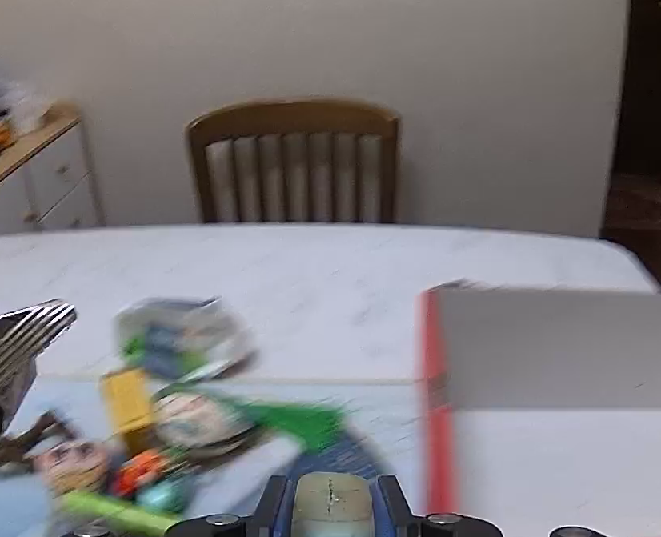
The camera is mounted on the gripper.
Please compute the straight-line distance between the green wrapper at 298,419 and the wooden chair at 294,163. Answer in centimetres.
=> around 94.6 cm
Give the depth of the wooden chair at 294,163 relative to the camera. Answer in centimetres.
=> around 132.3 cm
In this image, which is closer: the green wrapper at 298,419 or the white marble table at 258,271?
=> the green wrapper
